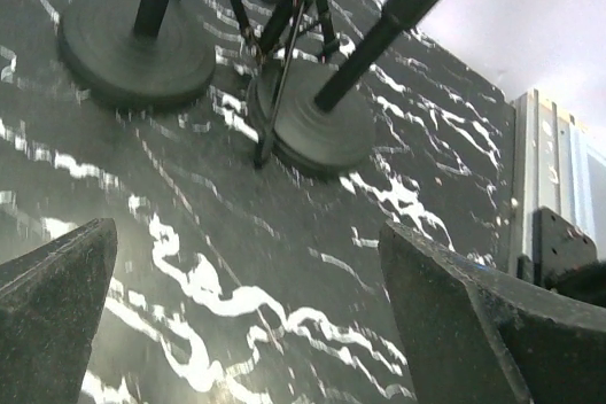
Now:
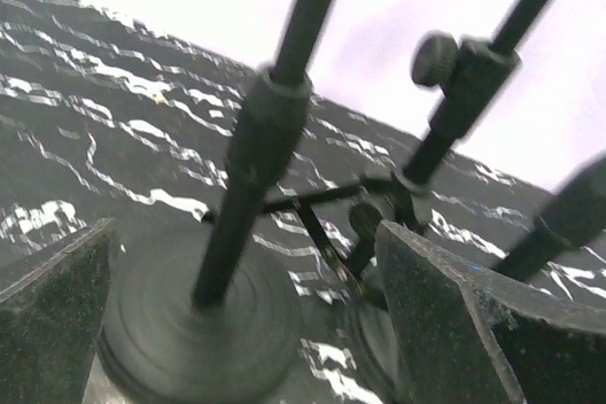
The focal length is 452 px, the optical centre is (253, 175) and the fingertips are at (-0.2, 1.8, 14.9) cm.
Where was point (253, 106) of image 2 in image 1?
out of view
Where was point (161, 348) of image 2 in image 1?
[105, 51]
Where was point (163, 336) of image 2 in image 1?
[108, 45]
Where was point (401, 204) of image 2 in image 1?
out of view
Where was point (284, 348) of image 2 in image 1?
[192, 77]
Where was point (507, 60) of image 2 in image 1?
out of view
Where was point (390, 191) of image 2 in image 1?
out of view
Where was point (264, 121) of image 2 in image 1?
out of view
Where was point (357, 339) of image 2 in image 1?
[252, 96]
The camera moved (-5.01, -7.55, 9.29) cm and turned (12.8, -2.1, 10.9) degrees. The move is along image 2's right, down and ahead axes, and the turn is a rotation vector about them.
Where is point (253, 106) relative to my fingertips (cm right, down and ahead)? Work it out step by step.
Match in image 1: out of view, so can't triangulate
Estimated depth ≈ 14.8 cm
Right of the camera = (x − centre x) × depth ÷ focal length = (253 − 253) × 14.8 ÷ 452 = 0.0 cm
Down from the camera = (y − centre y) × depth ÷ focal length = (106 − 175) × 14.8 ÷ 452 = -2.3 cm
From the fingertips = (right, down, depth) − fingertips = (0.0, -2.3, 14.8) − (-0.2, 1.8, 14.9) = (0.2, -4.1, -0.1) cm
If I closed now, would that point be between the fingertips? no
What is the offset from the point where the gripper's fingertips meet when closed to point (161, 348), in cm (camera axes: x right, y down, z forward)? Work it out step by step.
Match in image 1: (105, 51)
Lens distortion: small
With the camera's turn undone = (105, 51) rotated by (-12.8, 2.1, -10.9) degrees = (116, 182)
Disparity in y = 182 − 348 = -166 px
Pixels from centre = 182 − 175 = 7 px
Depth = (focal length × move down − pixels from centre × move ahead) ÷ disparity = (452 × (-7.55) − 7 × 9.29) ÷ (-166) = (-3412.6 − 65.03) ÷ (-166) = -3477.63 ÷ (-166) = 20.9 cm
Right of the camera = (x − centre x) × depth ÷ focal length = (161 − 253) × 20.9 ÷ 452 = -4.3 cm
Down from the camera = (y − centre y) × depth ÷ focal length = (348 − 175) × 20.9 ÷ 452 = 8.0 cm
From the fingertips = (right, down, depth) − fingertips = (-4.3, 8.0, 20.9) − (-0.2, 1.8, 14.9) = (-4.1, 6.2, 6.0) cm
If I closed now, would that point be between the fingertips? no
